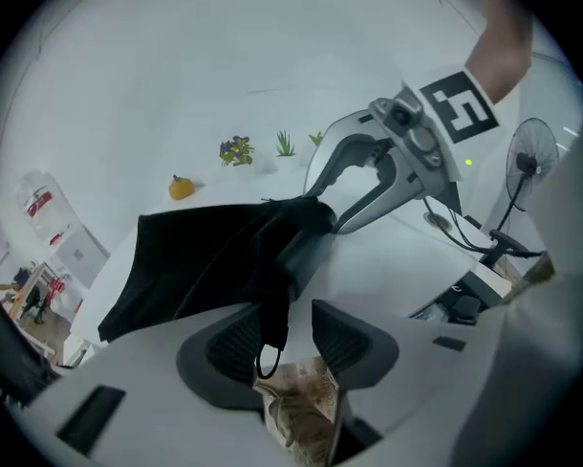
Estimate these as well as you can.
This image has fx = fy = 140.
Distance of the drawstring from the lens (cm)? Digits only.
11.0
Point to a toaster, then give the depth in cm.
toaster not visible
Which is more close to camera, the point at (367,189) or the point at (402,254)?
point at (402,254)
